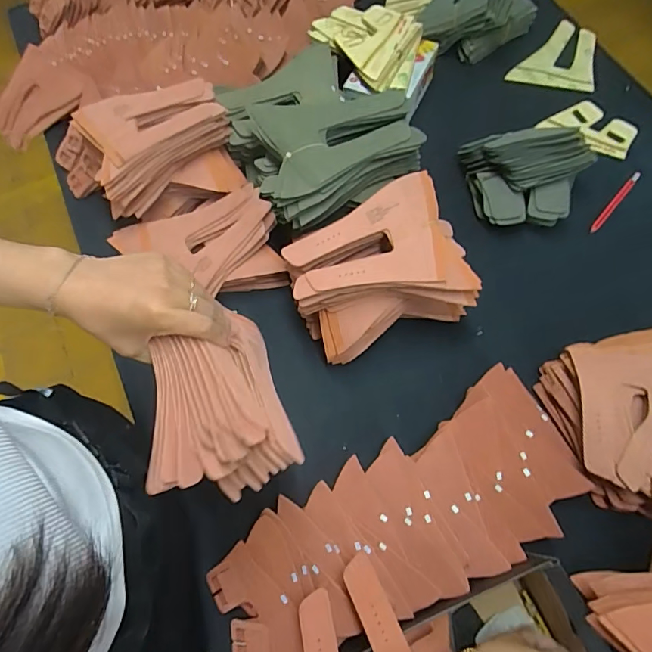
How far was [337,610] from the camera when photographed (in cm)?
44.7

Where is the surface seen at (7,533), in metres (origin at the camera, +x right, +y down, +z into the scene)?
(-0.146, 0.095, 0.204)

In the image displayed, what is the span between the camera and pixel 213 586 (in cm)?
50.5

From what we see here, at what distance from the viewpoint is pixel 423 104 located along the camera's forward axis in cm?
76.4

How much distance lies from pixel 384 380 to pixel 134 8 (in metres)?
0.807

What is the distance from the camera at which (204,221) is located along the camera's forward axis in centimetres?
62.1

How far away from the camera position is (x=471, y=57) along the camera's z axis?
79.4cm

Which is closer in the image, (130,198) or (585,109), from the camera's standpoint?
(130,198)

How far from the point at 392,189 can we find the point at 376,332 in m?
0.178

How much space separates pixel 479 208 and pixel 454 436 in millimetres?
354

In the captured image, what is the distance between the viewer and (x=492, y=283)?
639 mm

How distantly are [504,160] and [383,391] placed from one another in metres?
0.368

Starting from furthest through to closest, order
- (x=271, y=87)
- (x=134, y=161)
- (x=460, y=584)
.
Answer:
(x=271, y=87) > (x=134, y=161) > (x=460, y=584)

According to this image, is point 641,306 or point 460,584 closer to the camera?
point 460,584

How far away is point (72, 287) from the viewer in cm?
34.8

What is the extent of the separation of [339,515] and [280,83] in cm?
61.5

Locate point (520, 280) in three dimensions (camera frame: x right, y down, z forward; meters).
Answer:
(0.278, -0.065, 0.637)

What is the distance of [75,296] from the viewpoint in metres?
0.347

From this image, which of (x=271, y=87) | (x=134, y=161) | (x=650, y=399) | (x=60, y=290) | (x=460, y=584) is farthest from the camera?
(x=271, y=87)

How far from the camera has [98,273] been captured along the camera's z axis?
0.358m

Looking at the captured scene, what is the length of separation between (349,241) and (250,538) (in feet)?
1.159

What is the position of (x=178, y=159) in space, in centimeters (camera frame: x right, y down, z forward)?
(-20.1, -22.6, 60.6)

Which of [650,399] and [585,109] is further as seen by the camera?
[585,109]
